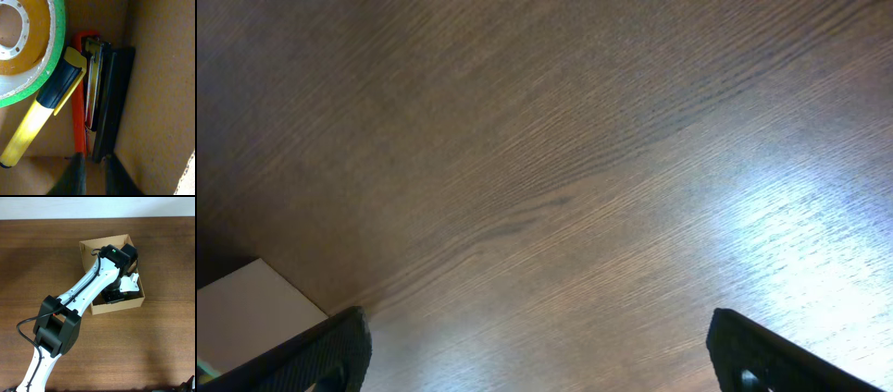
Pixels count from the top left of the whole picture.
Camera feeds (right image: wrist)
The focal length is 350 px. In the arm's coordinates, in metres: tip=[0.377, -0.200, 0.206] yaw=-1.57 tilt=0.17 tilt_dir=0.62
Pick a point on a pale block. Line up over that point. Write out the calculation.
Pale block: pixel (246, 311)
Spot straight below the gripper: (568, 164)
Error right in the image ≈ -0.287 m
Error up in the image ≈ -0.133 m
Image right, in the arm's axes = (cos(yaw), sin(yaw)) = (cos(-1.57), sin(-1.57)) = (0.001, -1.000)
Image up, in the arm's axes = (-sin(yaw), cos(yaw)) = (1.000, 0.001)
Move = error right × image right + error up × image up = -0.287 × (0.001, -1.000) + (-0.133) × (1.000, 0.001) = (-0.133, 0.287) m
New position = tip + move = (0.377, -0.200) + (-0.133, 0.287) = (0.244, 0.087) m
Length of the move = √((-0.133)² + 0.287²) = 0.316 m
Lined up already (within 0.02 m)? 0.316 ≥ 0.02, so no
